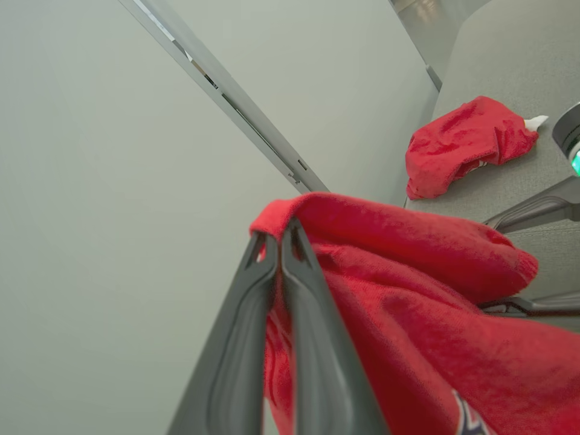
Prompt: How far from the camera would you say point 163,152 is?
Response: Roughly 20.2 inches.

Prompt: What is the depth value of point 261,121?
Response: Roughly 26.7 inches.

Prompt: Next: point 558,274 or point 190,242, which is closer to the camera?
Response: Point 558,274.

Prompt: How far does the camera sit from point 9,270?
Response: Roughly 13.3 inches.

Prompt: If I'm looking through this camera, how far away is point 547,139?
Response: Roughly 17.1 inches.

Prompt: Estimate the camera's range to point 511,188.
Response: Roughly 17.6 inches.

